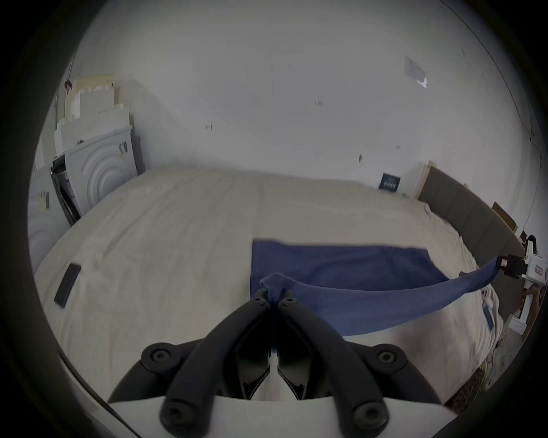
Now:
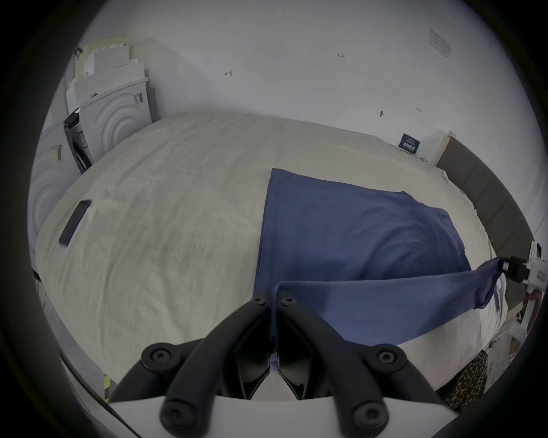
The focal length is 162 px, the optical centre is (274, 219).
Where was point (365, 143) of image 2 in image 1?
[345, 193]
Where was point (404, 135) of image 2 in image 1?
[384, 175]
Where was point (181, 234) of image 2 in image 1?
[170, 324]
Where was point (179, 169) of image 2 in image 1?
[162, 249]
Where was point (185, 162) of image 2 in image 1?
[167, 240]
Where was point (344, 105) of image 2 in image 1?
[322, 155]
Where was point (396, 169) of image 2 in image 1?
[375, 221]
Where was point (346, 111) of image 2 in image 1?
[325, 160]
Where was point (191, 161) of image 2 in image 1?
[173, 240]
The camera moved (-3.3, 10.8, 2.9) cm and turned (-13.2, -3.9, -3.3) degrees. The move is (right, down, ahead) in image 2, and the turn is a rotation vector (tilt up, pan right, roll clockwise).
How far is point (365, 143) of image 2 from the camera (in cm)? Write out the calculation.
Same point in image 1: (345, 193)
Lens distortion: too large to triangulate
Estimated depth ~ 68.7 cm
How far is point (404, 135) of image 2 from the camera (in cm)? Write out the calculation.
Same point in image 1: (384, 175)
Lens distortion: too large to triangulate
Estimated depth ~ 78.4 cm
